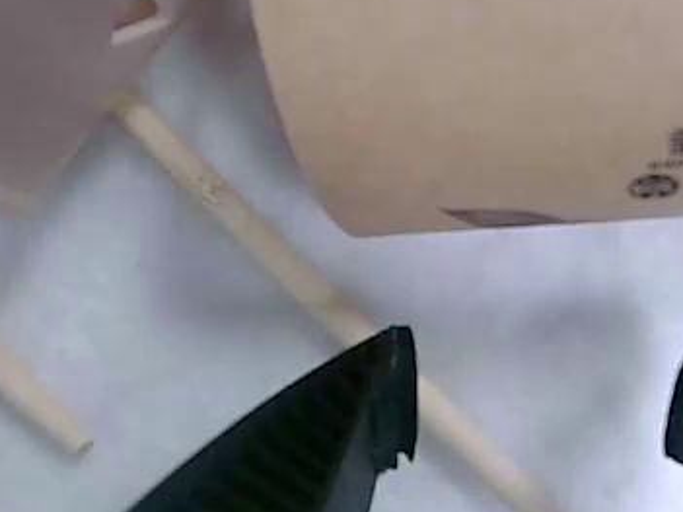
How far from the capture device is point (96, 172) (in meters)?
0.16

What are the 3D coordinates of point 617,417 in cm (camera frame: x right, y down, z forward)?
(4.7, 2.8, 14.4)

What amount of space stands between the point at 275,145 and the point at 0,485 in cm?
7.4

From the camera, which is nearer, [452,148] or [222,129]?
[452,148]

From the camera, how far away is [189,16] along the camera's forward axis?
0.16 m

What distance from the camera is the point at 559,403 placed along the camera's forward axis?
0.15 m

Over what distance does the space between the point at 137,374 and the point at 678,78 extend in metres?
0.10

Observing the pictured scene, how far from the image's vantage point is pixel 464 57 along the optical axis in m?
0.10

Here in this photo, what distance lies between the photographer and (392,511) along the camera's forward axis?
0.487 feet

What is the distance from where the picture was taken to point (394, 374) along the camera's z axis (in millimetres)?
124

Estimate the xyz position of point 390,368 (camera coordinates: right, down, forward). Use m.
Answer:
(0.007, 0.016, 0.124)

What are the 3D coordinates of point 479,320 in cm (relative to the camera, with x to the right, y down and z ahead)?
(2.4, 1.1, 15.0)

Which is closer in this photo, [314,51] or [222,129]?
[314,51]

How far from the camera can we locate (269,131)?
16.0 cm

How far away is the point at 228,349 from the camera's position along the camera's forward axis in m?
0.15

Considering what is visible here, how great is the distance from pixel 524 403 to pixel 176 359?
2.37 inches

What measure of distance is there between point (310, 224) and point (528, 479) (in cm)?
5.8

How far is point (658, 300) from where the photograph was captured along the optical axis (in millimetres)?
145

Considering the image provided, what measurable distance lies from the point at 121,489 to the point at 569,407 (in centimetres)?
7.8
